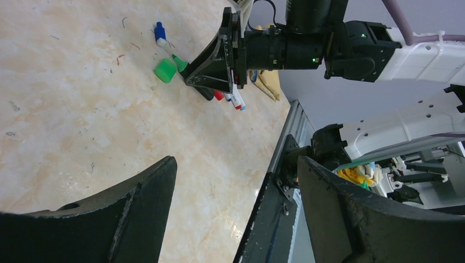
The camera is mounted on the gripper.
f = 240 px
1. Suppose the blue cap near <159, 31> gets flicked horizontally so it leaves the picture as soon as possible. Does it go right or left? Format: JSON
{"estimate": "left"}
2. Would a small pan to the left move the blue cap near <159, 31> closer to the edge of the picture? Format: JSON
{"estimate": "no"}
